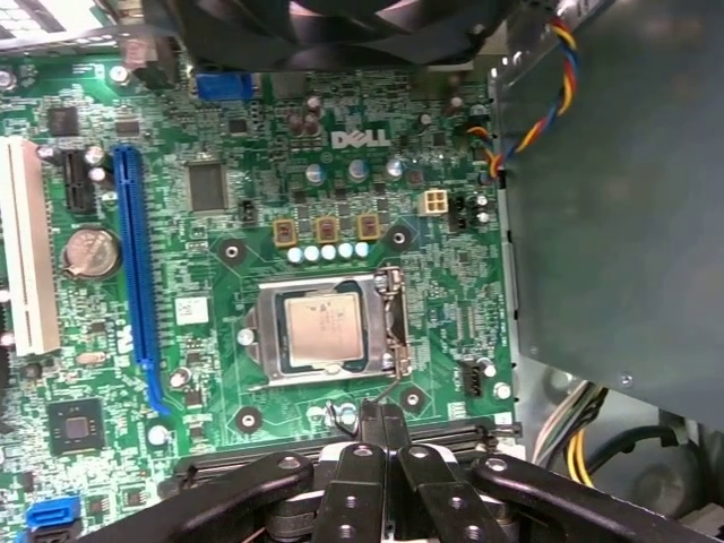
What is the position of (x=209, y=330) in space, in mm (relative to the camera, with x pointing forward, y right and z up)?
(197, -66, -22)

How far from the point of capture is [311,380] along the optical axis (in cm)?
19.8

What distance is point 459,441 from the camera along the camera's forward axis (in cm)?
20.6

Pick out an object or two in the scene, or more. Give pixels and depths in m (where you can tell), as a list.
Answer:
- small square cpu (324, 328): 0.197 m
- thin wire lever (390, 387)
- square metal-framed socket (272, 296): 0.197 m
- green motherboard (226, 147): 0.197 m

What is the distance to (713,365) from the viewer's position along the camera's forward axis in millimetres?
116

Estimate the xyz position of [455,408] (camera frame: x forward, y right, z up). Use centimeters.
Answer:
(21.1, 4.5, -6.1)

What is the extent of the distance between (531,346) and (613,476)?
90 mm

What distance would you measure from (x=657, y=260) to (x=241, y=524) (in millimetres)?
132

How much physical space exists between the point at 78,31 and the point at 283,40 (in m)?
0.093

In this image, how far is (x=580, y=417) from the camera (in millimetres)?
200

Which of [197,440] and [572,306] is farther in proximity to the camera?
[197,440]

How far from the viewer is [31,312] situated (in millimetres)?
176

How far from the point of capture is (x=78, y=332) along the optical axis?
190 mm

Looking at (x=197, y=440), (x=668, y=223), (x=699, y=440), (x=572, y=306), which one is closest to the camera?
(x=668, y=223)

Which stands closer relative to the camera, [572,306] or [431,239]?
[572,306]

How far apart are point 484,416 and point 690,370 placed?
0.103 m

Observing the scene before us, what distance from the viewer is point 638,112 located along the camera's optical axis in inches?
5.22

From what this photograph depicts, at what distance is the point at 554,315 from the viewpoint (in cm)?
19.0
